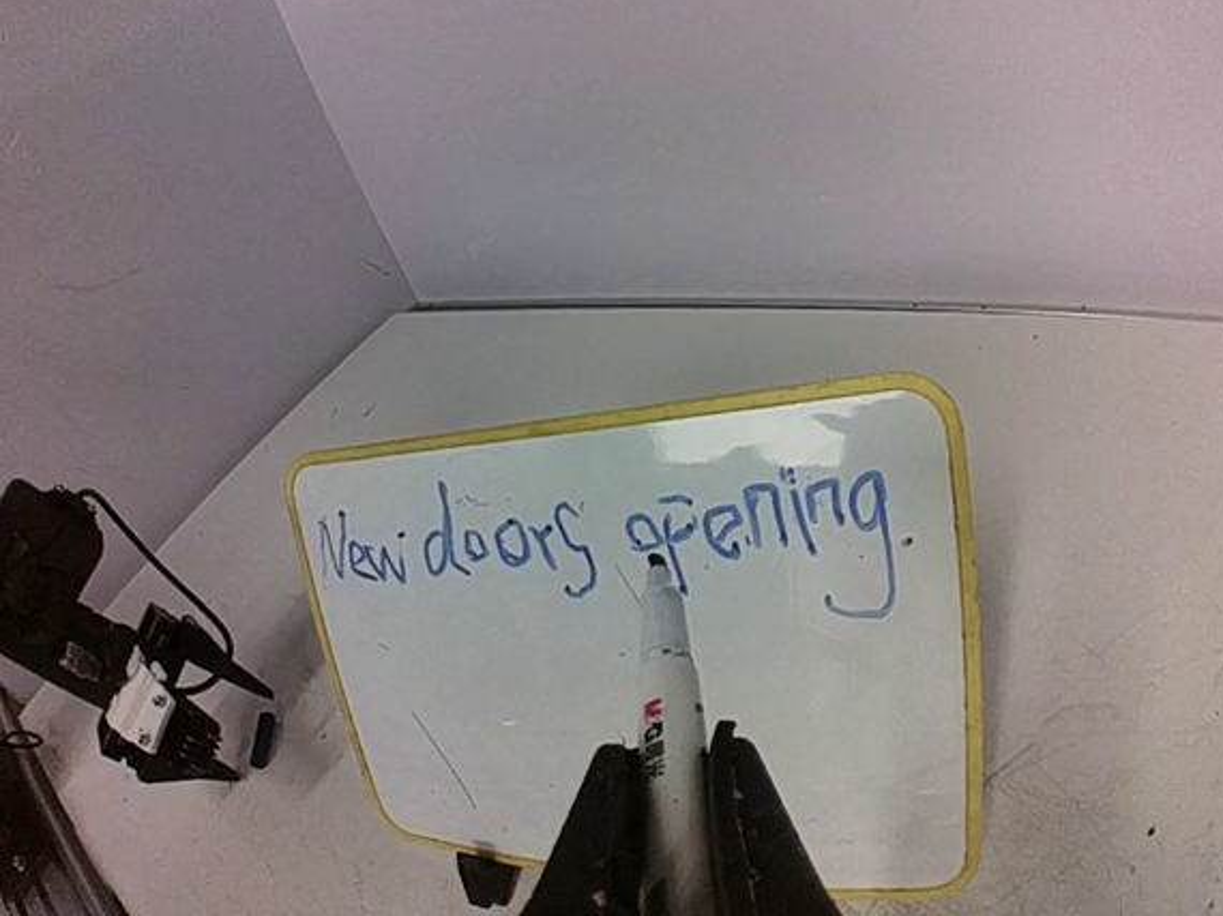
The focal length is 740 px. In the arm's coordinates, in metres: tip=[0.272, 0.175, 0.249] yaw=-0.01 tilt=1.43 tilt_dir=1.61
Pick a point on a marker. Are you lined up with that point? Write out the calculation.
Marker: at (668, 691)
Going straight down, the gripper lands: below the image
Gap right in the image: about -0.002 m
Gap up in the image: about 0.012 m
Image right, in the arm's axes = (cos(yaw), sin(yaw)) = (cos(-0.01), sin(-0.01)) = (1.000, -0.010)
Image up, in the arm's axes = (-sin(yaw), cos(yaw)) = (0.010, 1.000)
Move = gap right * image right + gap up * image up = -0.002 * (1.000, -0.010) + 0.012 * (0.010, 1.000) = (-0.002, 0.012) m
Goal = tip + move = (0.272, 0.175) + (-0.002, 0.012) = (0.270, 0.187) m
Distance to move = sqrt((-0.002)^2 + 0.012^2) = 0.012 m
Lined up (within 0.02 m)? 0.012 < 0.02, so yes
